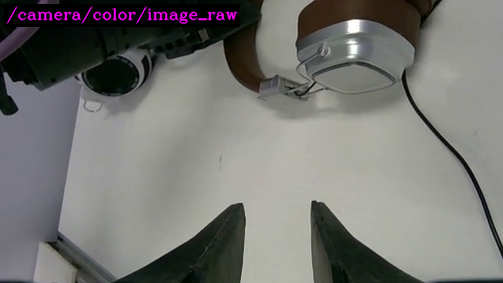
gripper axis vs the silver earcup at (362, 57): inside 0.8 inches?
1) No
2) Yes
1
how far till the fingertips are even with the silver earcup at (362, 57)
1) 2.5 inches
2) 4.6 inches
2
